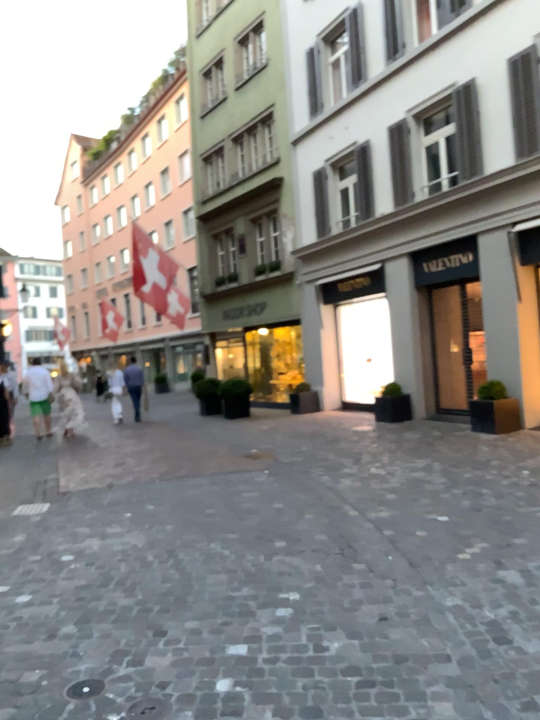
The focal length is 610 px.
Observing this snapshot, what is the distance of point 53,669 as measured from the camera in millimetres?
2734

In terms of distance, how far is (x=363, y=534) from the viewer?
4461 millimetres

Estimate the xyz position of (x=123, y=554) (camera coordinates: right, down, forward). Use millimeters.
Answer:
(-1021, 1421, 4270)

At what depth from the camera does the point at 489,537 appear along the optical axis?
4.20m

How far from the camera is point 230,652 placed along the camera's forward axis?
2779 mm

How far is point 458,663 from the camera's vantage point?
2594mm

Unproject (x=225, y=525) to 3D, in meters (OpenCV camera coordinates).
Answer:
(-0.35, 1.39, 4.86)

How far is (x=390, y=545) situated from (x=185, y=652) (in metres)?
1.83

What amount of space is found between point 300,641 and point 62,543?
2.44 m

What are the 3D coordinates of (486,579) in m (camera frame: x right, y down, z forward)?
(1.24, 1.30, 3.47)

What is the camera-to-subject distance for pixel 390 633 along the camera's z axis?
2.90 metres

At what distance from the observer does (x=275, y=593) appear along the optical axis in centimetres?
343

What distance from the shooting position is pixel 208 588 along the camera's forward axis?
11.7 ft

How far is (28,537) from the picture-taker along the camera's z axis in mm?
4777
